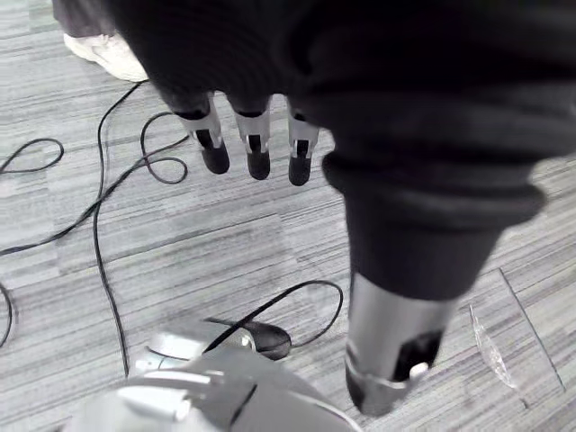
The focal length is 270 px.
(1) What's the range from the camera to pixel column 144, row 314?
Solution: 53cm.
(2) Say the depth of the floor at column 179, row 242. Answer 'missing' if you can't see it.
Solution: 58cm.
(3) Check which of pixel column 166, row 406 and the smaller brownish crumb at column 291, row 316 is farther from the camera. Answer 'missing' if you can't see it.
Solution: missing
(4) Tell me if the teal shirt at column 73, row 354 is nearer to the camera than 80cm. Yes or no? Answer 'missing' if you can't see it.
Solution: missing
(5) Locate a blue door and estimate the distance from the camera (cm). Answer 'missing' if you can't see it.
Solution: missing
